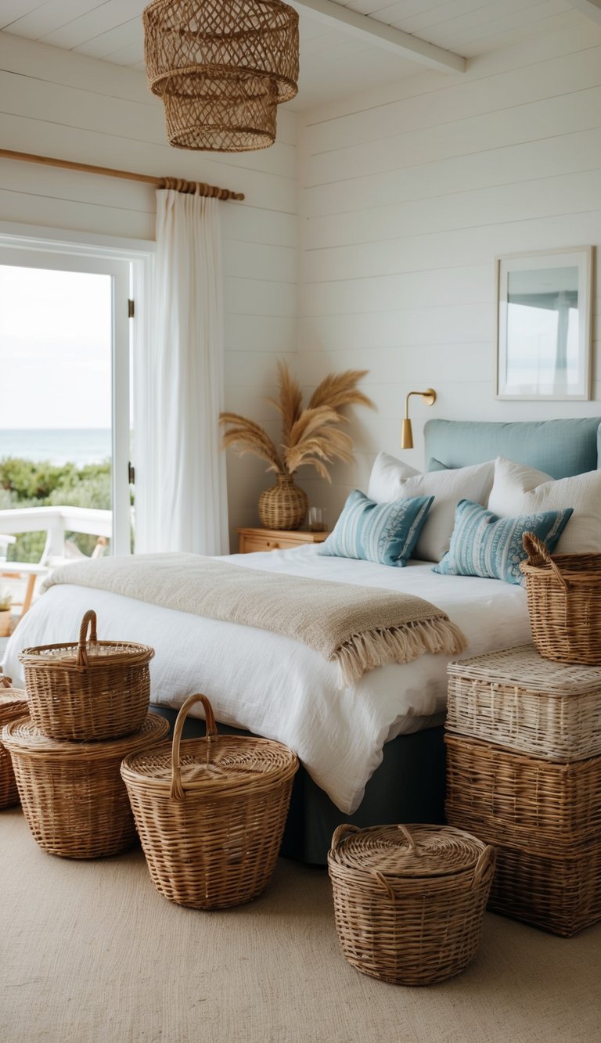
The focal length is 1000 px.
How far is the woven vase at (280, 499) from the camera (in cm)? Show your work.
Endpoints: (283, 475), (283, 530)
Real span ≈ 28.1 cm
Span in the image = 530 - 475 = 55 px
Depth = focal length × real span / span in the image = 1000 × 28.1 / 55 = 510.9 cm
